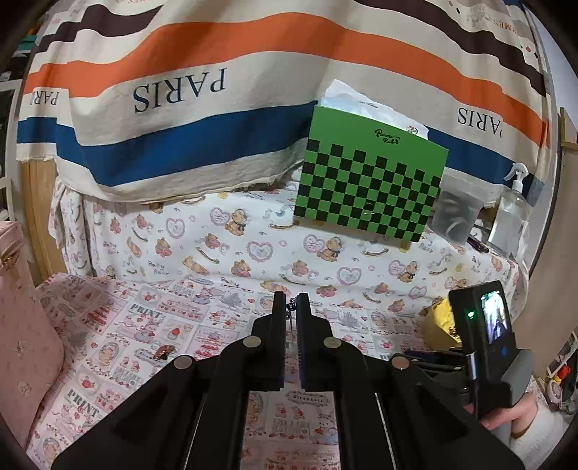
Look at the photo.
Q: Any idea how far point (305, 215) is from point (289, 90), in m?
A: 0.16 m.
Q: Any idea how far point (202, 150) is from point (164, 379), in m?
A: 0.25 m.
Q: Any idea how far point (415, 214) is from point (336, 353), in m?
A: 0.24 m.
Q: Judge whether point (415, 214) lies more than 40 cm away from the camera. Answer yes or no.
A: No.
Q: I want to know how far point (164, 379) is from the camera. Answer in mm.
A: 52 mm.
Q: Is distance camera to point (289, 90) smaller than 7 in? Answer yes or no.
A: No.
